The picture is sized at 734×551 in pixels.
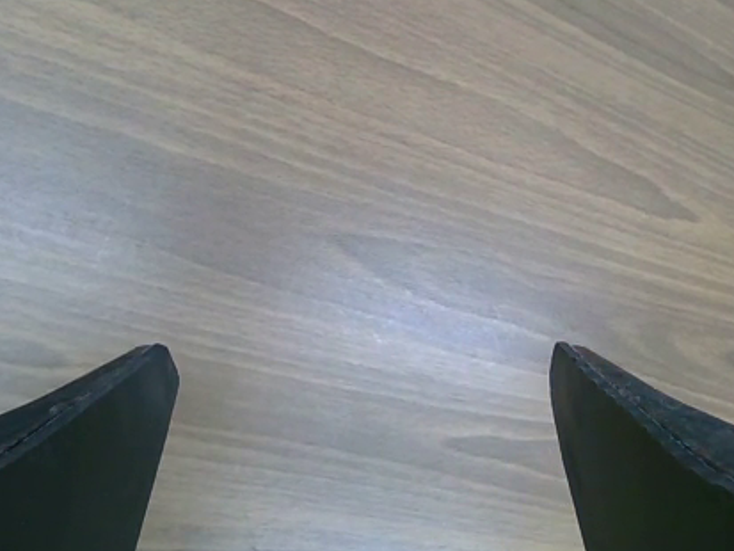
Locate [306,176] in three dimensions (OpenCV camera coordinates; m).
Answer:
(-0.023, -0.038, 0.271)

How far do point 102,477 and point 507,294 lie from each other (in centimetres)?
21.3

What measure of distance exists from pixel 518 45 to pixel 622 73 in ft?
0.198

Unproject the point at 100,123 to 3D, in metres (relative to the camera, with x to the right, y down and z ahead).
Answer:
(-0.092, -0.053, 0.244)

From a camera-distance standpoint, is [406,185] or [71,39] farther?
[406,185]

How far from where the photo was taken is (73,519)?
106 millimetres

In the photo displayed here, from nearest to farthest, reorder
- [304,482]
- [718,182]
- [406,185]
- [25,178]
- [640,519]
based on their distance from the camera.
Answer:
[640,519]
[25,178]
[304,482]
[406,185]
[718,182]

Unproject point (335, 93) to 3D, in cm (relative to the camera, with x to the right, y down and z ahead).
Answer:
(-1.2, -7.2, 27.7)

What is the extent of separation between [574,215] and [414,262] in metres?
0.085

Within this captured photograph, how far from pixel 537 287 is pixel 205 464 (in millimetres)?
158

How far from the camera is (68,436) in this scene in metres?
0.104

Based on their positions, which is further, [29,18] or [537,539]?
[537,539]

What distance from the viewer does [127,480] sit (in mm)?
126

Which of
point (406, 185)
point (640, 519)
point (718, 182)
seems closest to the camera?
point (640, 519)

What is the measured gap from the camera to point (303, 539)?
0.259 m

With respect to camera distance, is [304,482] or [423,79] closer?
[304,482]

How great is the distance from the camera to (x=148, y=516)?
241 millimetres

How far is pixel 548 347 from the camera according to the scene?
306 mm

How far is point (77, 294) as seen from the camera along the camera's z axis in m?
0.237

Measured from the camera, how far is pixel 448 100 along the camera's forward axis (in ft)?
0.972

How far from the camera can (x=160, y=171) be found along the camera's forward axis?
25.1 centimetres

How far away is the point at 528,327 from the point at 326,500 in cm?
11.4

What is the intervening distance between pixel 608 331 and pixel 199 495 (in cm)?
19.3
